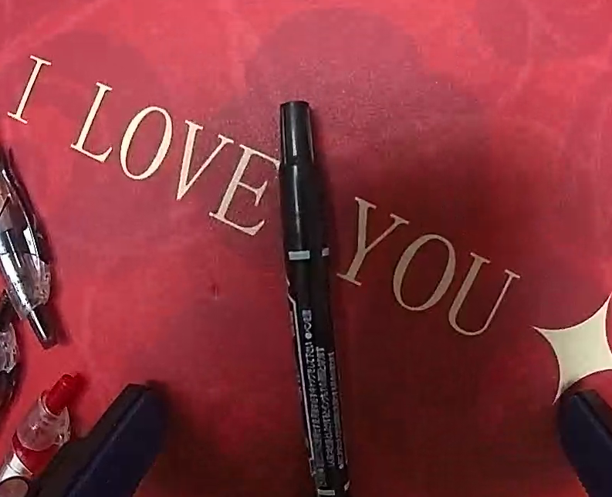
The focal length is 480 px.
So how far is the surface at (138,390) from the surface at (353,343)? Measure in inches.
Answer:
About 2.1 in
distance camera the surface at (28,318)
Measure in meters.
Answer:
About 0.110 m
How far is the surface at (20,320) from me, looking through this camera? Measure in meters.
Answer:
About 0.119 m
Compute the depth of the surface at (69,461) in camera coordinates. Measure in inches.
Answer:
About 3.2 in
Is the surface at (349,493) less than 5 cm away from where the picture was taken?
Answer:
No
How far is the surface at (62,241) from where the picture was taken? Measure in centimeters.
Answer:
About 11.5 cm
